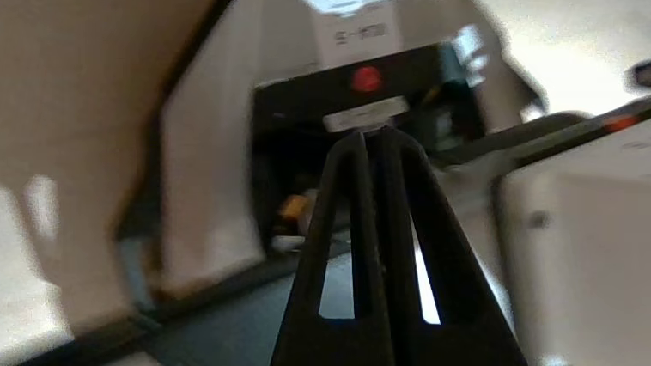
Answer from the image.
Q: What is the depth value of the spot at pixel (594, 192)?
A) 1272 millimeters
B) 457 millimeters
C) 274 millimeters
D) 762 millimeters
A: C
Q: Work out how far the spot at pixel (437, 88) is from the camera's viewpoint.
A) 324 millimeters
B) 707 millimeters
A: B
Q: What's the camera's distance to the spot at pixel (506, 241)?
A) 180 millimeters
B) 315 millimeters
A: B
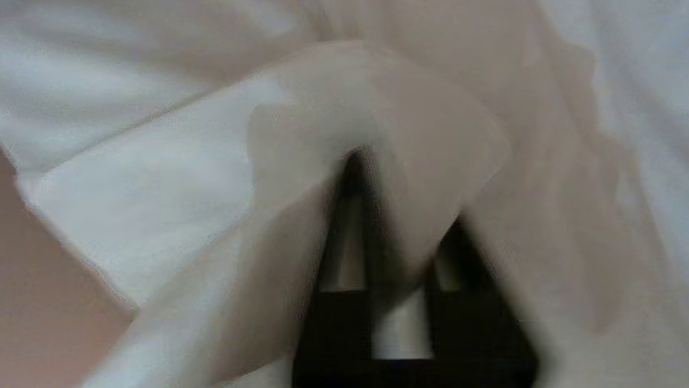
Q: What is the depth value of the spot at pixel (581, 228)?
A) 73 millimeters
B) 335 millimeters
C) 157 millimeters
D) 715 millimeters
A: C
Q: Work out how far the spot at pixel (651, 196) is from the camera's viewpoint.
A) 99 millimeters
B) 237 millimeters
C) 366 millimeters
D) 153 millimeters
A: D
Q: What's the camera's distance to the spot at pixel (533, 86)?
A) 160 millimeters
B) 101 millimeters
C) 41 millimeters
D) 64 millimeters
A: A
